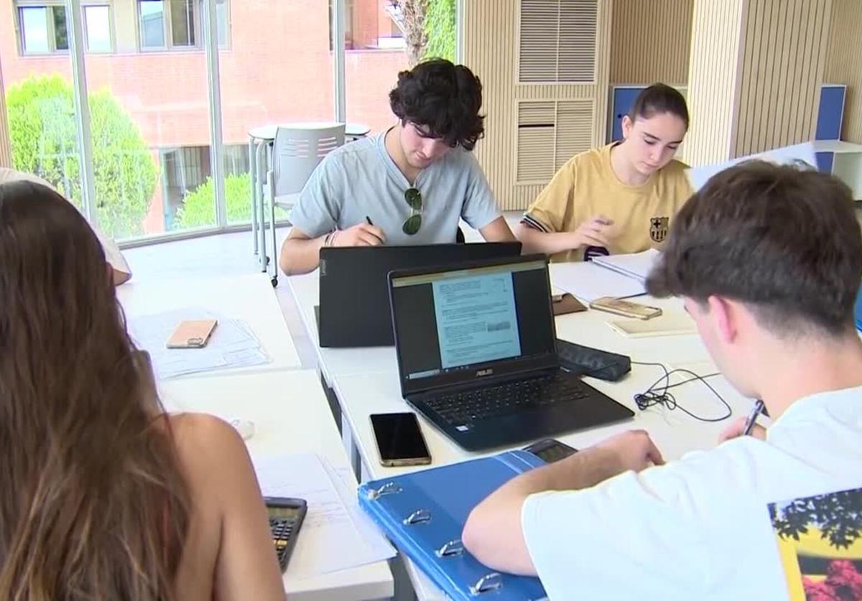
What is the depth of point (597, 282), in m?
2.699
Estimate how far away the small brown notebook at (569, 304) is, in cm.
243.4
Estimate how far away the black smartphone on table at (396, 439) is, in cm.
161.7
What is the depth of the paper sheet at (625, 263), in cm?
283.8
